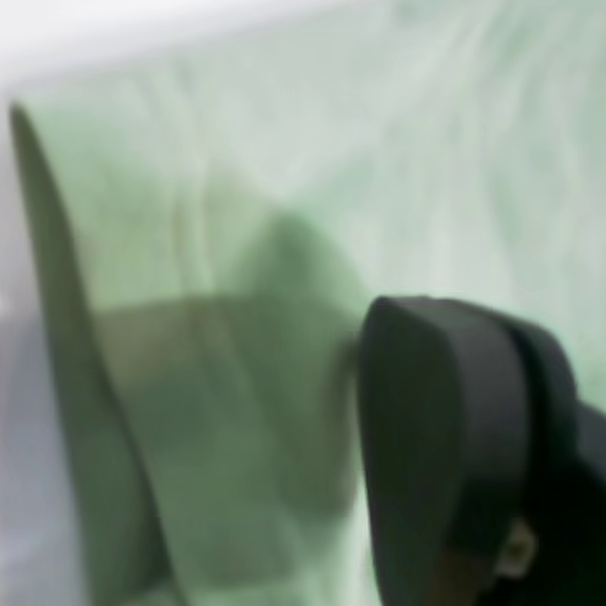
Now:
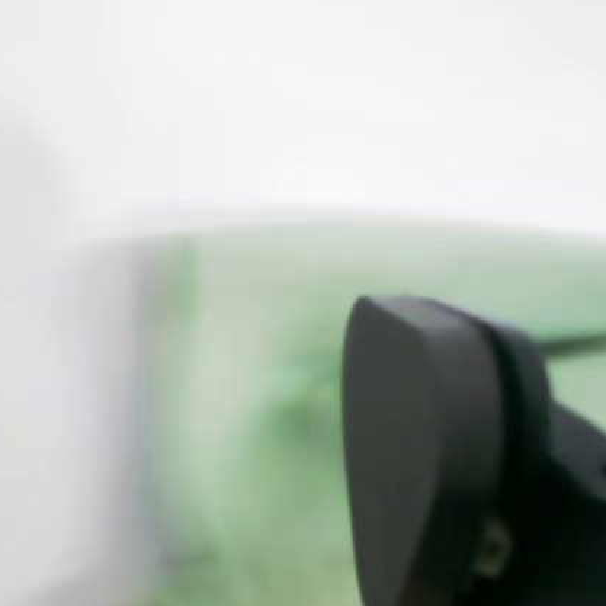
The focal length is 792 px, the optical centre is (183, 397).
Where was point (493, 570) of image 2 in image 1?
on the gripper
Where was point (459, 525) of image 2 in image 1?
on the gripper
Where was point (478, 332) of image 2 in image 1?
on the gripper
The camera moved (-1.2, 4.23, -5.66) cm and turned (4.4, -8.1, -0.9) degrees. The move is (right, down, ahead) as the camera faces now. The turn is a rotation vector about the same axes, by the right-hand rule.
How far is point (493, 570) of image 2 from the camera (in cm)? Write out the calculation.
In image 1: it moves with the camera, so can't triangulate
Estimated depth ≈ 8.2 cm
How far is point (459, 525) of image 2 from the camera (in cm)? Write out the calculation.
In image 1: it moves with the camera, so can't triangulate
Estimated depth ≈ 7.9 cm
